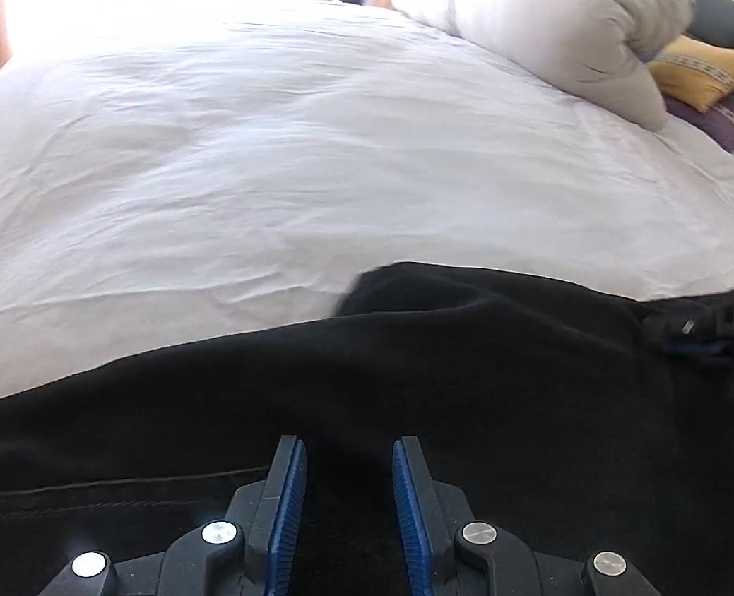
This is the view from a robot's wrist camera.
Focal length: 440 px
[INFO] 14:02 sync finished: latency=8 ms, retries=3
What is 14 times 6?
14 times 6 is 84.

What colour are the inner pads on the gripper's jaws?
Blue

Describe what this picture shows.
A gripper with two jaws is held over a piece of dark clothing lying on a bed, with bedding and cushions farther back.

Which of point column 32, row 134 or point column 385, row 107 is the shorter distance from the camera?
point column 32, row 134

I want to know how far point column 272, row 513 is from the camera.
about 7.5 cm

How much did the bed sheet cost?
I can't tell the sheet's price from a photo.

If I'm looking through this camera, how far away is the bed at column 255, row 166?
about 29.4 cm

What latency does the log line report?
The log line reports a latency of 8 ms.

